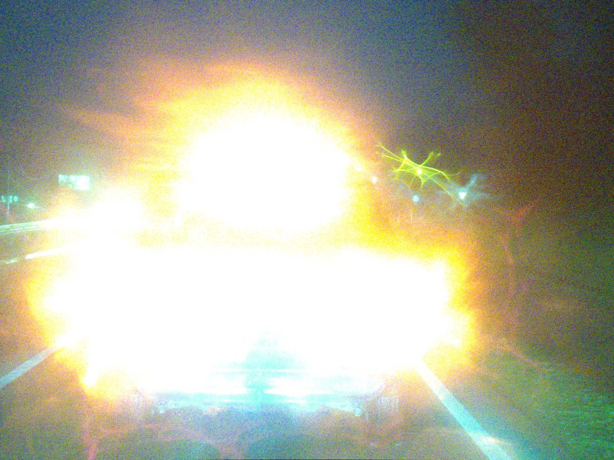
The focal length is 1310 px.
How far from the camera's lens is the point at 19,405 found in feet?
31.7

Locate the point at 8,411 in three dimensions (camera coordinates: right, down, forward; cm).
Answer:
(-212, 129, 933)

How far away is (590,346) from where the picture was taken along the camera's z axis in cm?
1314

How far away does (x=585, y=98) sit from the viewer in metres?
38.1

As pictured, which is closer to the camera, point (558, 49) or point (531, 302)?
point (531, 302)

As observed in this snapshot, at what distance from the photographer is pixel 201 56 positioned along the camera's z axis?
23.4 ft

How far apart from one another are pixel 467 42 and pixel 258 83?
1483 inches

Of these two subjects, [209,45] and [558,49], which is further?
[558,49]

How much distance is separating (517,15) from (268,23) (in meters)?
37.4

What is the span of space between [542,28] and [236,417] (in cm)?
3648

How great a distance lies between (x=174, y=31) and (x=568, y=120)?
35.1 meters

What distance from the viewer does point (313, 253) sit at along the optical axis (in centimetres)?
721

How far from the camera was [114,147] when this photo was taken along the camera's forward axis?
7319 mm

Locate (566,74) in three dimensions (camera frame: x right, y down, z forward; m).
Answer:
(8.08, -4.82, 40.94)

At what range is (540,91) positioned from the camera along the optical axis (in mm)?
42720

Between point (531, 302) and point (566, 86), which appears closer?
point (531, 302)

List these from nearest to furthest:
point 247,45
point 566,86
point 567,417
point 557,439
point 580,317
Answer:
point 247,45 → point 557,439 → point 567,417 → point 580,317 → point 566,86

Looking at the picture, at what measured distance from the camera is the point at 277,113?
7.18 metres

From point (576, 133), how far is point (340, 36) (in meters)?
34.6

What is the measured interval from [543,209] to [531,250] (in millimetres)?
7054

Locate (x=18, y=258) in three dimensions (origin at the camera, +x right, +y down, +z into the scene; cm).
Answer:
(-661, 65, 3007)

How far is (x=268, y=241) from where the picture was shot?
23.8 ft

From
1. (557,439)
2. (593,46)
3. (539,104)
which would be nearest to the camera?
(557,439)
